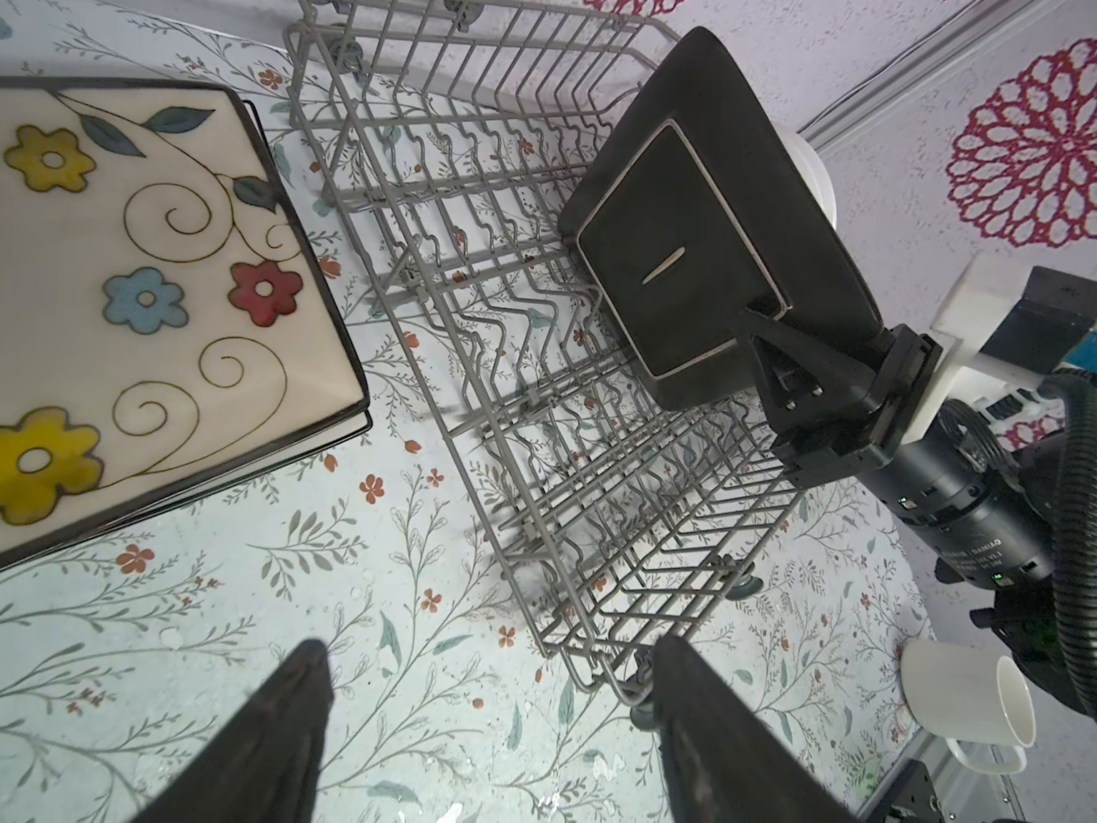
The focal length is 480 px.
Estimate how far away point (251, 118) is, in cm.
30.6
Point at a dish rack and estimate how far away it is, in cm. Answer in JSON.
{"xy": [469, 94], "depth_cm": 46.2}
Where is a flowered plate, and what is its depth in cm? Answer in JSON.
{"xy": [103, 350], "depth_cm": 23.6}
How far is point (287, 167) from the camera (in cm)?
35.0
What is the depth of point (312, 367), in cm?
28.1
